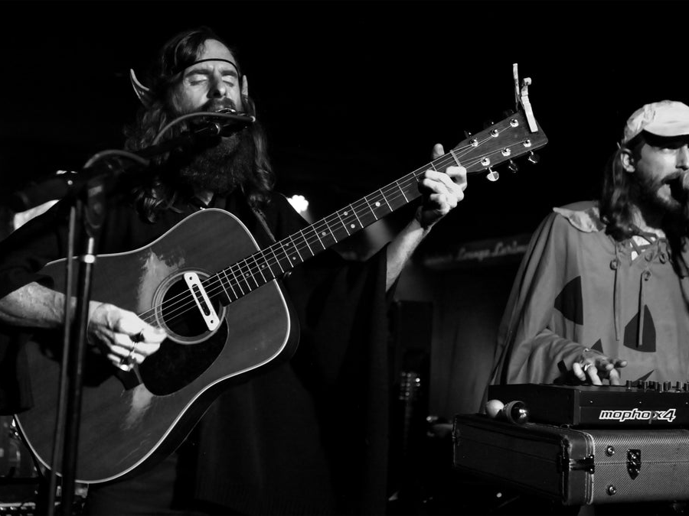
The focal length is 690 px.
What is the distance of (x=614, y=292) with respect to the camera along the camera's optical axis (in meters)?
2.89

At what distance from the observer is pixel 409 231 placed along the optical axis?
2304 mm

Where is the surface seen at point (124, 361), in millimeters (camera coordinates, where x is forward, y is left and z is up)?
(2070, 671, -317)

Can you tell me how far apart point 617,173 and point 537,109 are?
11.0 feet

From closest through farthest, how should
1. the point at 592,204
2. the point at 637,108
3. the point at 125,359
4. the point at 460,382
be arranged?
the point at 125,359
the point at 592,204
the point at 637,108
the point at 460,382

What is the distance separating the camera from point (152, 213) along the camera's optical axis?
239 cm

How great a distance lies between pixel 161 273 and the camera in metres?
2.30

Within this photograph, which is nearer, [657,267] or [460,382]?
[657,267]

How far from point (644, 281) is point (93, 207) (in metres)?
2.27

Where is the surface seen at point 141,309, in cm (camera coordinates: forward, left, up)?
(226, 68, -17)

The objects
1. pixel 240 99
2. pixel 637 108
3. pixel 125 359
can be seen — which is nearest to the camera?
pixel 125 359

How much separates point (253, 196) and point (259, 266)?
0.37 metres

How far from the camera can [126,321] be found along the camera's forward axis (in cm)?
204

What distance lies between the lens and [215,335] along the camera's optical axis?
2.21m

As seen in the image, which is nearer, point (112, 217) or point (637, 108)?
point (112, 217)

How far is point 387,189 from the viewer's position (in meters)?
2.28

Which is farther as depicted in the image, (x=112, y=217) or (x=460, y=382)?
(x=460, y=382)

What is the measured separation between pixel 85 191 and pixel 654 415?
195cm

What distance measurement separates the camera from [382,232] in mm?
11216

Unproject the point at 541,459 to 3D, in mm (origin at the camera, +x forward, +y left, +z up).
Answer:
(2284, -648, -665)

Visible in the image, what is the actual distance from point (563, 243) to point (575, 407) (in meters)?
0.91

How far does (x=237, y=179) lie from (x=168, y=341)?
0.66 m

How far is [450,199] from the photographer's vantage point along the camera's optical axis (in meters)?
2.19
